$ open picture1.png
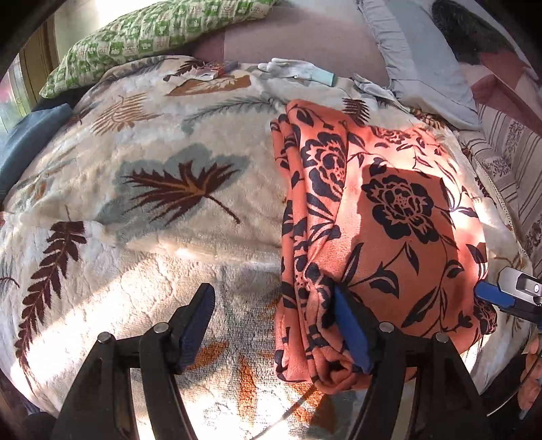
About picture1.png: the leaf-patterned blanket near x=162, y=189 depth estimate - 18 cm
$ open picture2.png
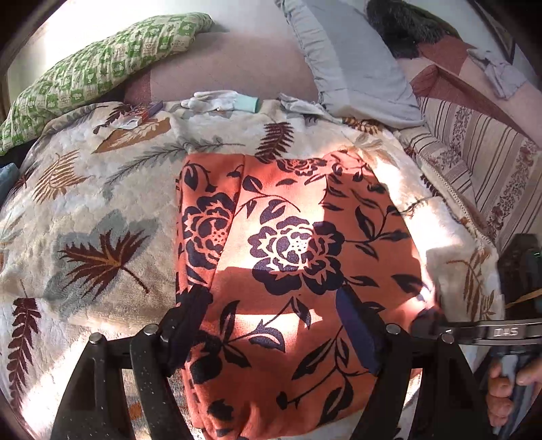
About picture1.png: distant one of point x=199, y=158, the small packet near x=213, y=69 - the small packet near x=213, y=69
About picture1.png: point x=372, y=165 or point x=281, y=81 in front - point x=372, y=165
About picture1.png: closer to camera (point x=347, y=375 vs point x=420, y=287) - point x=347, y=375
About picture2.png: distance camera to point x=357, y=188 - 22 cm
